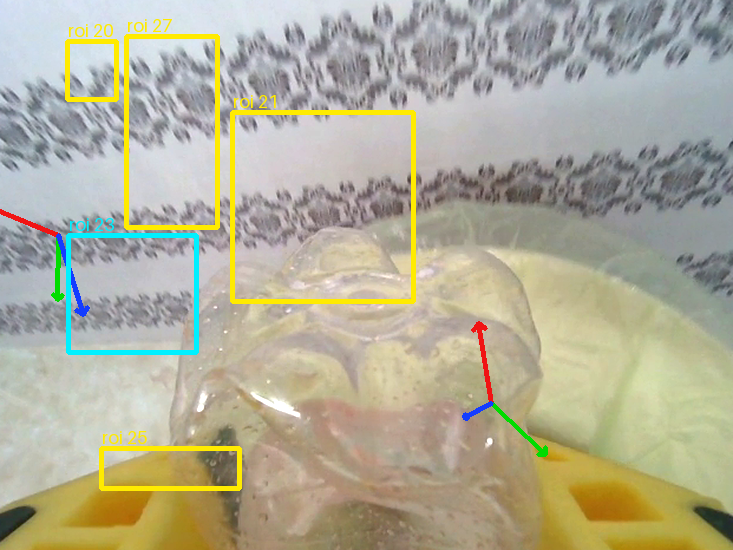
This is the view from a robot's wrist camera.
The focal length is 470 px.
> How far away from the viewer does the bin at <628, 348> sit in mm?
235
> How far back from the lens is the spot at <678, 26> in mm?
283
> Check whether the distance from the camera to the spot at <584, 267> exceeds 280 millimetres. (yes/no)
No
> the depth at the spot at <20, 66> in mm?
343
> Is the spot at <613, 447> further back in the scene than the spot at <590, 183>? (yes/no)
No
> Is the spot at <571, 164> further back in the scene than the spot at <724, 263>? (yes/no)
No
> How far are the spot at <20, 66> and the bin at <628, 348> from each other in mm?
449
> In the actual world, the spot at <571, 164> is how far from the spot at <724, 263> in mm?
205
